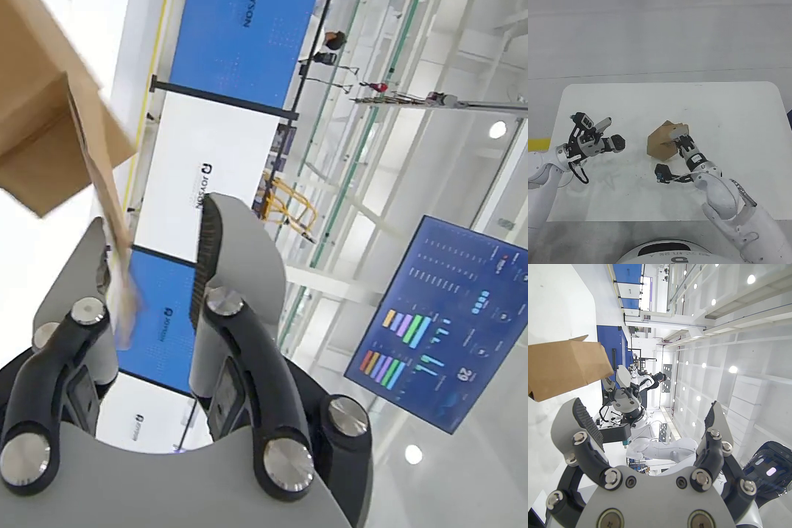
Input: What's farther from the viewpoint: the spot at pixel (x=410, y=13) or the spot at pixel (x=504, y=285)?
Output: the spot at pixel (x=410, y=13)
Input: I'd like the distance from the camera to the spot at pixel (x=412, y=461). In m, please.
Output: 5.09 metres
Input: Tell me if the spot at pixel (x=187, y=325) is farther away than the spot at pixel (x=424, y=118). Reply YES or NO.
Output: NO
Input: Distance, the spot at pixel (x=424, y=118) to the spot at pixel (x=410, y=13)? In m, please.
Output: 1.31 metres
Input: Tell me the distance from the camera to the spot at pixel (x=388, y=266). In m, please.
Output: 4.65 metres
